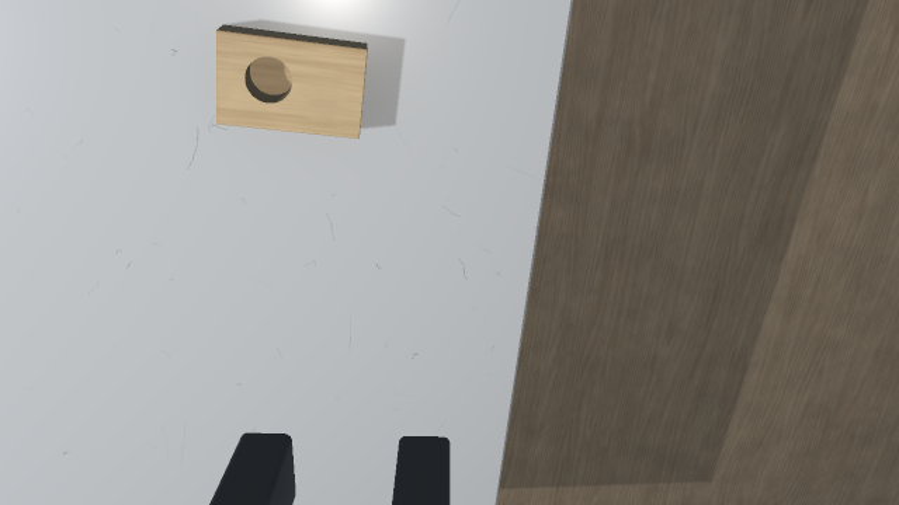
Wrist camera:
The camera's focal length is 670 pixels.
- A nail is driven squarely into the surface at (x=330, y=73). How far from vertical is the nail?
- 0°
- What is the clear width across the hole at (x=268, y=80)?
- 0.024 m
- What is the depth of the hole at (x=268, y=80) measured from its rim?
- 0.020 m
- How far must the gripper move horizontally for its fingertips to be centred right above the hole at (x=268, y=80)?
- 0.042 m
